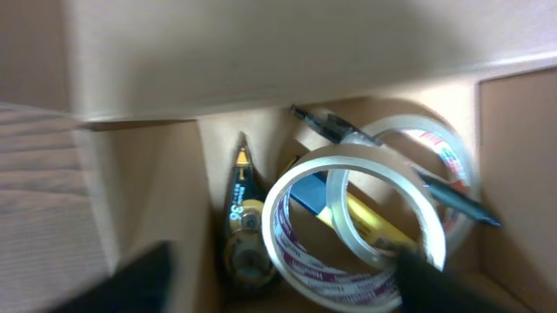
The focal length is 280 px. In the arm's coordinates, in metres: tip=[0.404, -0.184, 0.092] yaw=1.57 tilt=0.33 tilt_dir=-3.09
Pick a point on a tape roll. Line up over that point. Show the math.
Tape roll: at (349, 292)
Spot straight below the gripper: (280, 206)
Gap right in the picture ≈ 0.040 m
Gap up in the picture ≈ -0.052 m
Picture right, in the arm's axes = (cos(yaw), sin(yaw)) = (cos(1.57), sin(1.57)) = (0.001, 1.000)
Picture up, in the arm's axes = (-sin(yaw), cos(yaw)) = (-1.000, 0.001)
Move = gap right × picture right + gap up × picture up = 0.040 × (0.001, 1.000) + (-0.052) × (-1.000, 0.001) = (0.052, 0.040) m
Goal = tip + move = (0.404, -0.184) + (0.052, 0.040) = (0.456, -0.144) m
Distance to move = √(0.052² + 0.040²) = 0.066 m
Lined up already (within 0.02 m)? 0.066 ≥ 0.02, so no
